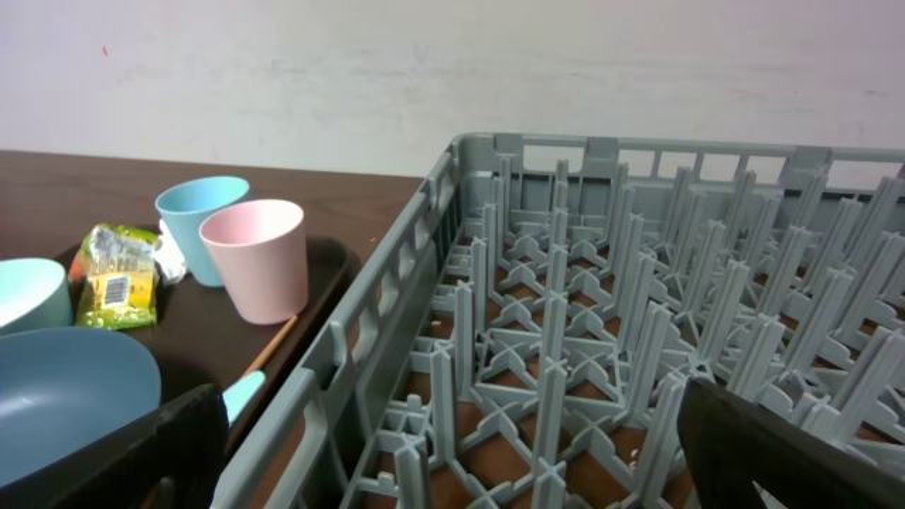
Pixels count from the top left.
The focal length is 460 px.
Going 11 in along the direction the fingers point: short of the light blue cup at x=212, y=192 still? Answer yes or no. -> yes
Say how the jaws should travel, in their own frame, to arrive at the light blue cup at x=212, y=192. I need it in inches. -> You'd move 8.7 in left, 2.2 in down and 13.2 in forward.
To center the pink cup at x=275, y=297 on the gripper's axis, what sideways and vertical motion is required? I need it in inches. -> To center the pink cup at x=275, y=297 on the tool axis, the gripper moves 5.4 in left and 4.3 in down.
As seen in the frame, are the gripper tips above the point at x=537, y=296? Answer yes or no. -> No.
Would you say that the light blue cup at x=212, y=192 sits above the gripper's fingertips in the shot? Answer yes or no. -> Yes.
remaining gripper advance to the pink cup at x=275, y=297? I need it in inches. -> 9.4 in forward.
